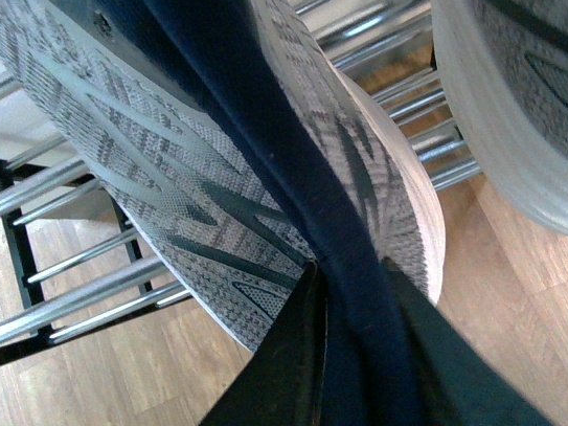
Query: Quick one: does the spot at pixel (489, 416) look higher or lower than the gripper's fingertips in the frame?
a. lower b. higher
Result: a. lower
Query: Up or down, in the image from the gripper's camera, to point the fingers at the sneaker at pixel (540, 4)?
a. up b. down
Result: a. up
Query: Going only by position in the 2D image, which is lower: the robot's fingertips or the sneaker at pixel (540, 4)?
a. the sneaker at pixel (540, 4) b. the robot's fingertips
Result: b. the robot's fingertips
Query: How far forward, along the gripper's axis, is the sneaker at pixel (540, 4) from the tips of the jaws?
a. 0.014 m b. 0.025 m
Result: b. 0.025 m
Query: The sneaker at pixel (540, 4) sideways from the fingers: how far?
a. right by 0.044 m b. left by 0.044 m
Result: a. right by 0.044 m
